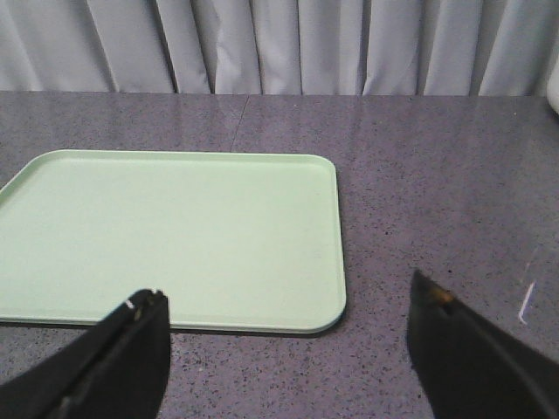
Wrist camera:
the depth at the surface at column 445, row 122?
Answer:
It's 64.0 centimetres away.
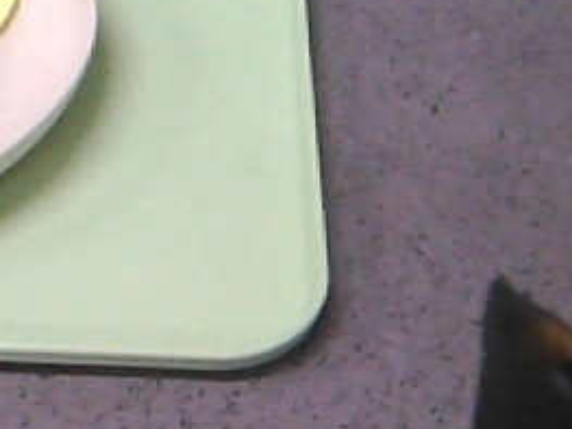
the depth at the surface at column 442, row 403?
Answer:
It's 33.2 centimetres away.
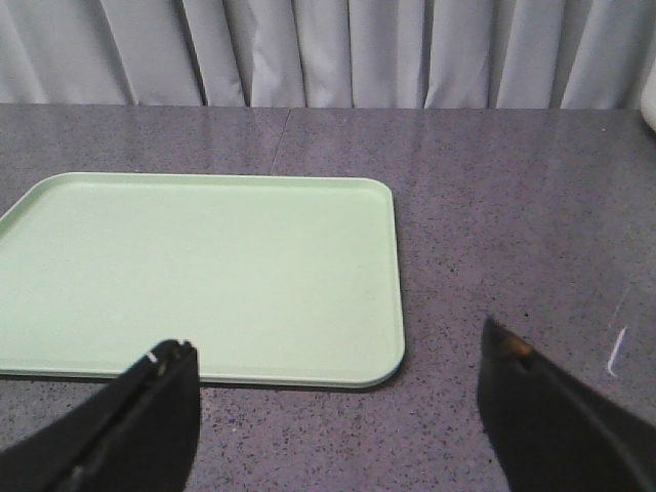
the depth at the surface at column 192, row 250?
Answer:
It's 45.3 centimetres away.
